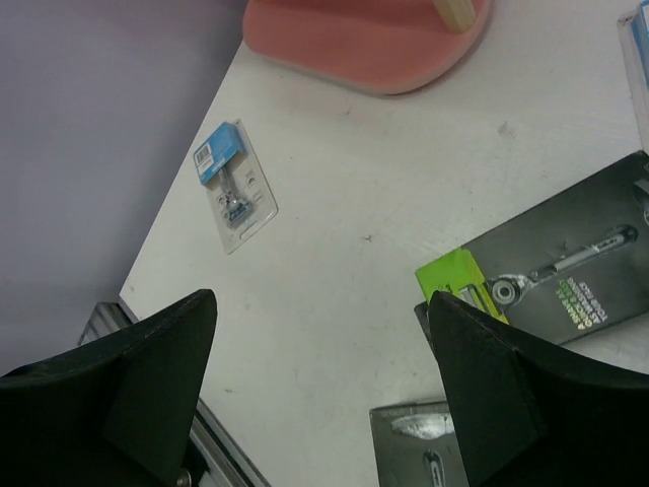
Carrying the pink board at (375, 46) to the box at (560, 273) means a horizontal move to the right in the frame.
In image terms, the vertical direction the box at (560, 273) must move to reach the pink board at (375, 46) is up.
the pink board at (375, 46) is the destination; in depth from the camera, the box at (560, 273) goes farther
